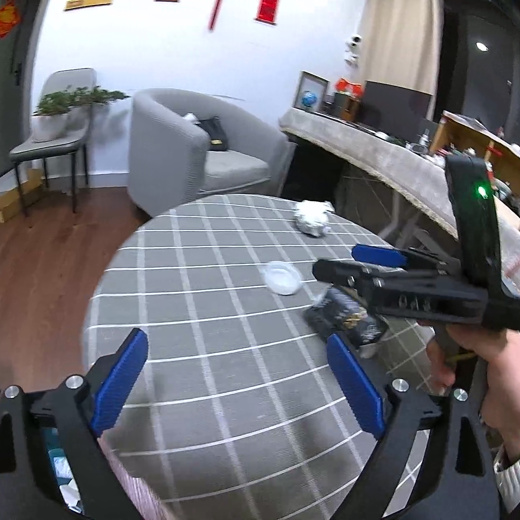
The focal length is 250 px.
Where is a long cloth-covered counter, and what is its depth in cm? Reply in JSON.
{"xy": [417, 175], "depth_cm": 71.0}
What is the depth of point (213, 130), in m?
1.226
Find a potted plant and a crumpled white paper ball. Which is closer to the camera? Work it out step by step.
Potted plant: pixel (57, 116), depth ≈ 79.0 cm
Crumpled white paper ball: pixel (312, 217), depth ≈ 32.6 cm
Depths: 32.6 < 79.0
Closer to the camera: crumpled white paper ball
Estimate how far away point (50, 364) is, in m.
0.545
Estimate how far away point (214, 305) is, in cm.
20.9
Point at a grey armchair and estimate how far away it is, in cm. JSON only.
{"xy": [190, 148], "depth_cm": 75.6}
